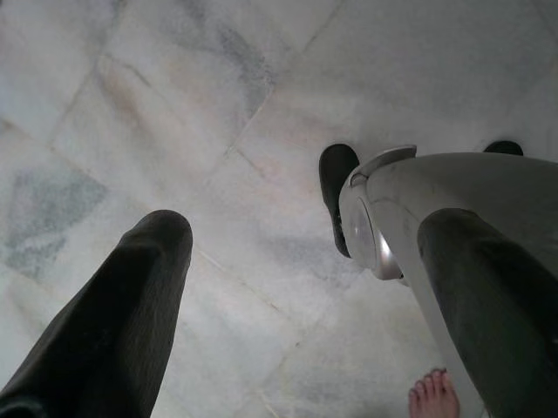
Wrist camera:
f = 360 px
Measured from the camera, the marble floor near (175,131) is 577 millimetres away.
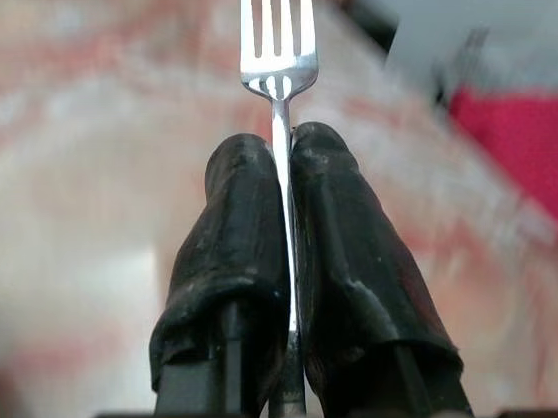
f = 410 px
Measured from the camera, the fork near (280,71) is 115 millimetres away.
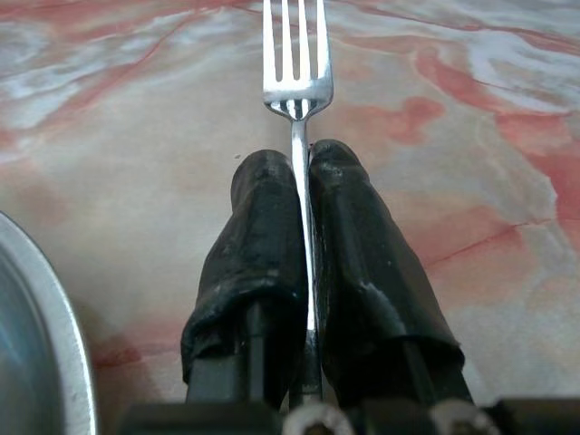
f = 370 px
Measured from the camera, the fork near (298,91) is 127 millimetres away.
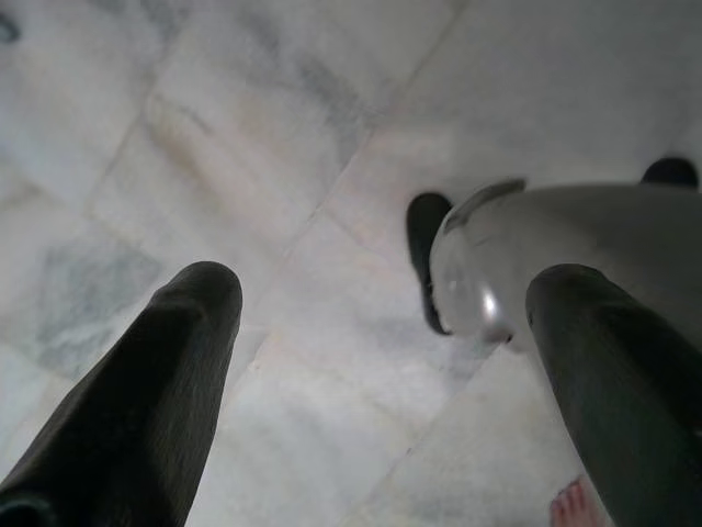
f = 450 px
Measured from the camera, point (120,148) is 577 millimetres away.
